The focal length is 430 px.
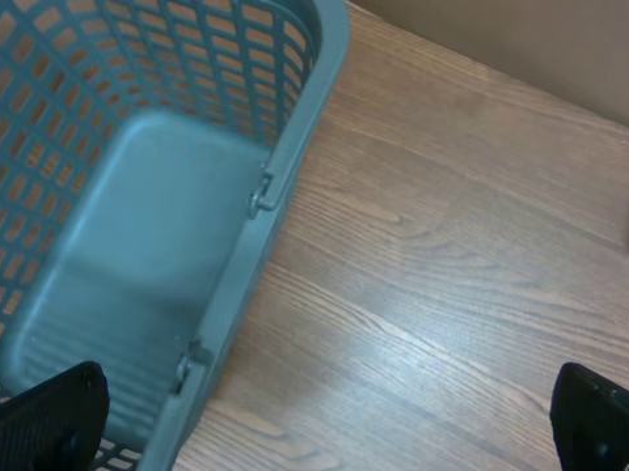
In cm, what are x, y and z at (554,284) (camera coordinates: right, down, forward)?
(29.2, 6.0, 50.8)

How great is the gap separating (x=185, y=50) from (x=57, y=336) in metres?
0.343

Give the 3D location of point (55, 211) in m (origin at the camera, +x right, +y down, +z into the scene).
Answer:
(-0.289, -0.027, 0.478)

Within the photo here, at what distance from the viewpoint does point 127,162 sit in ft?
1.742

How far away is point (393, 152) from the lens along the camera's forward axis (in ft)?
1.812

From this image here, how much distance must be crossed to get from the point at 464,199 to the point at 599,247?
0.579 ft

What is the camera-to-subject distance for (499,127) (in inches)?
22.03

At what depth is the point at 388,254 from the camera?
519 mm

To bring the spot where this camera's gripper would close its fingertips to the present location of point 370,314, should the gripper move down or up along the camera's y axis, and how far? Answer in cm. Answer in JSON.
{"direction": "down", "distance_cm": 6.0}

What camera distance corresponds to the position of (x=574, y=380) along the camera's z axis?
0.080 meters

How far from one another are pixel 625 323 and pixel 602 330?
31 mm

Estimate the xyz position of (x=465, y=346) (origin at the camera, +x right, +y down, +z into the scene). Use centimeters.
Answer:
(17.7, 12.9, 49.2)

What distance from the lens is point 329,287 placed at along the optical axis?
0.510 meters

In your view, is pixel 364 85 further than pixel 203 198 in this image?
Yes

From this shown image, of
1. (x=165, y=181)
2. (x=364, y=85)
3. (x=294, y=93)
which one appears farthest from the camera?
(x=364, y=85)

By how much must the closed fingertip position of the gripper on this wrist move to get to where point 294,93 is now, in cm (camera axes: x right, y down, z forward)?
(-1.9, -16.1, 28.6)

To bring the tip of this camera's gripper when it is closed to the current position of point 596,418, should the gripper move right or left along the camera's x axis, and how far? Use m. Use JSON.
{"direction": "right", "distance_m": 0.048}

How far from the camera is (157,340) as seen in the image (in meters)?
0.479

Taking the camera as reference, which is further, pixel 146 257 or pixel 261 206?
pixel 146 257

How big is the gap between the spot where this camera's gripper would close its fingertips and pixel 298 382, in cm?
41.2

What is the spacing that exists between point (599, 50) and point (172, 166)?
0.531m

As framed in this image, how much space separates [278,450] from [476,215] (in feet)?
1.194

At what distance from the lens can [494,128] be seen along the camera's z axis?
1.835 ft

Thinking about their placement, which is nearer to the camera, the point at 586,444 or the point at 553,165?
the point at 586,444

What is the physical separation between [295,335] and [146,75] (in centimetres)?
33.6

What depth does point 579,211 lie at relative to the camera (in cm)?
53.0

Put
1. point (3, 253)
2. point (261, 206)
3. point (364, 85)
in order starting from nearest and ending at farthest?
point (261, 206) → point (3, 253) → point (364, 85)
